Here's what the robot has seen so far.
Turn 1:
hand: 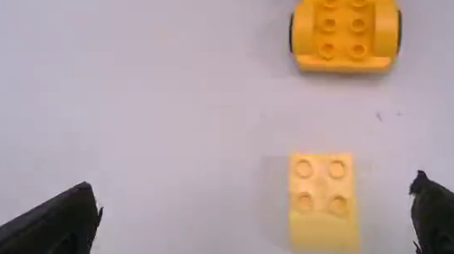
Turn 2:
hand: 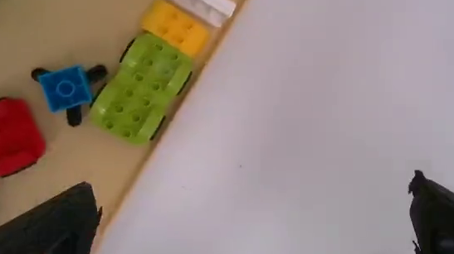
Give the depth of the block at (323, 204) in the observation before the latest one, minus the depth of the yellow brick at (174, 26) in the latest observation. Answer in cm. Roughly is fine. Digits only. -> -15
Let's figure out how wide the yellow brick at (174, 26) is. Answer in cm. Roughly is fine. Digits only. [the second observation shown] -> 3
